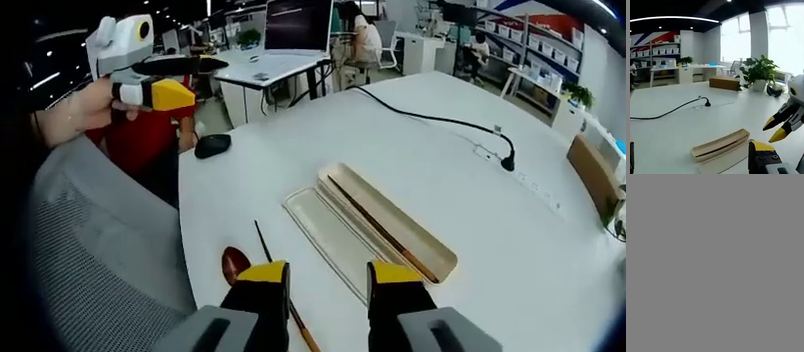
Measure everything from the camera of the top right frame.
Q: i need the depth for the table at (663, 138)
Use m.
A: 0.34 m.
Q: i need the depth for the surface at (682, 20)
Use m.
A: 4.62 m.
Q: i need the depth for the surface at (762, 22)
Use m.
A: 2.42 m.
Q: i need the depth for the surface at (725, 158)
Use m.
A: 0.29 m.
